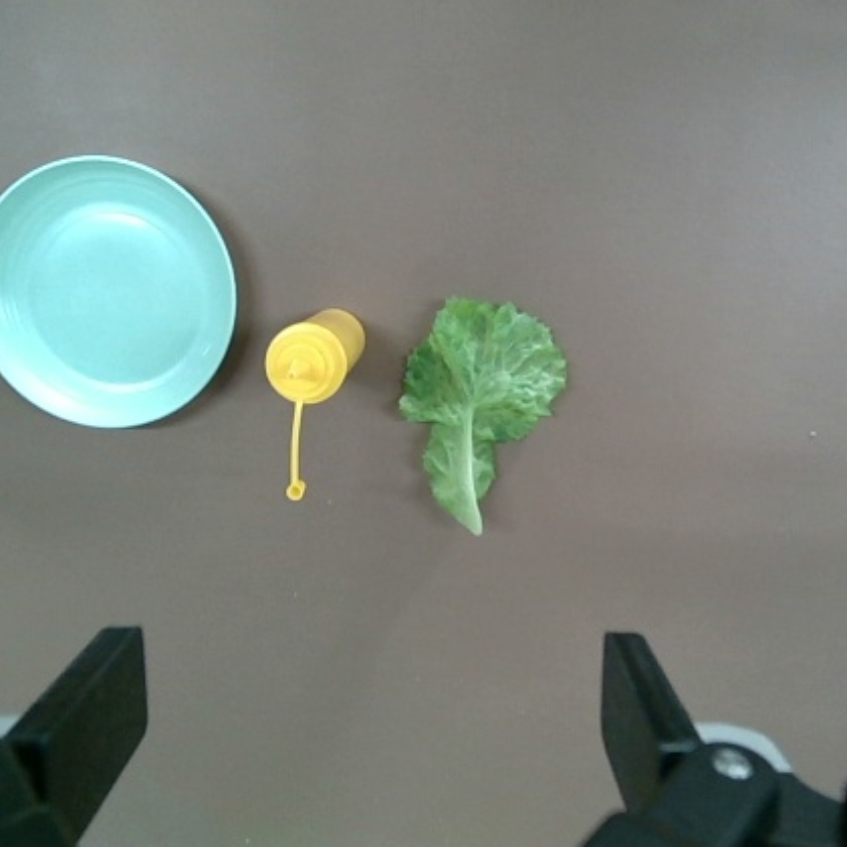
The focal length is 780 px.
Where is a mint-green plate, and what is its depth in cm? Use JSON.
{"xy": [101, 273], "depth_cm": 59.1}
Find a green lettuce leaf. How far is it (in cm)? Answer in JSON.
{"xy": [489, 372], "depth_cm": 58.2}
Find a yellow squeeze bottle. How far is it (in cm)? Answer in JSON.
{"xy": [313, 353], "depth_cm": 44.8}
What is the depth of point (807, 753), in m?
0.646
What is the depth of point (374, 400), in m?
0.606
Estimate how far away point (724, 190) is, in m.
0.575
